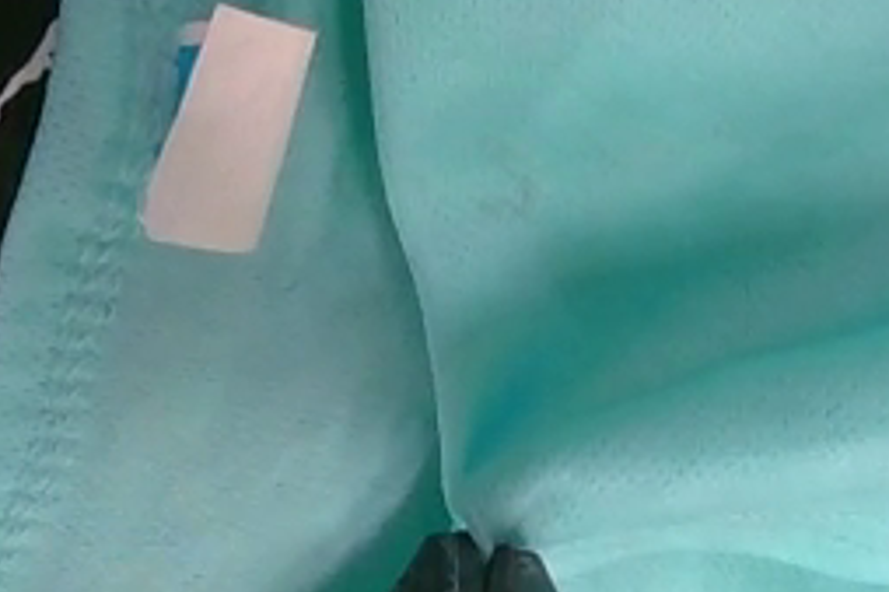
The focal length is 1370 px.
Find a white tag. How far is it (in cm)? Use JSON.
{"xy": [236, 127], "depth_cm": 14.9}
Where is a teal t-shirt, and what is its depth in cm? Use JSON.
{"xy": [852, 82], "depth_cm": 17.0}
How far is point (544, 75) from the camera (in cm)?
15.2
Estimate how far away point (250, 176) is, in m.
0.153
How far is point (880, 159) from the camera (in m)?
0.176
